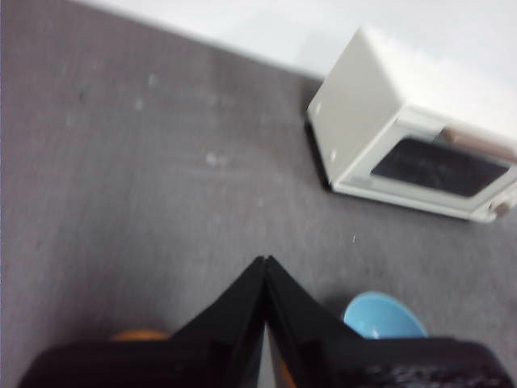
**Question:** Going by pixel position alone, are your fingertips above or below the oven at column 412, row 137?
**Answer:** In the picture, the fingertips are below the oven at column 412, row 137.

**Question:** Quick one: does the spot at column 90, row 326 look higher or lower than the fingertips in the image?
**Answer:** The spot at column 90, row 326 is lower in the image.

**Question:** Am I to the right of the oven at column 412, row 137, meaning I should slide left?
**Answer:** no

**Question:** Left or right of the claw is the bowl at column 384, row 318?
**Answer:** Right, I think.

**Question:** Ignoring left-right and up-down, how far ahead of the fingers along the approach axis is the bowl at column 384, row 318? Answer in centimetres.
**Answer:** Still 25.6 centimetres.

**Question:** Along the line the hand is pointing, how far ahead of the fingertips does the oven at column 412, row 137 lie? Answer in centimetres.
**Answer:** About 38.7 centimetres along the axis.

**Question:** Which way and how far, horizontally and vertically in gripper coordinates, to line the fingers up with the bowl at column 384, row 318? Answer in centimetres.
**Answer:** Go 14.2 centimetres right and 22.2 centimetres down.

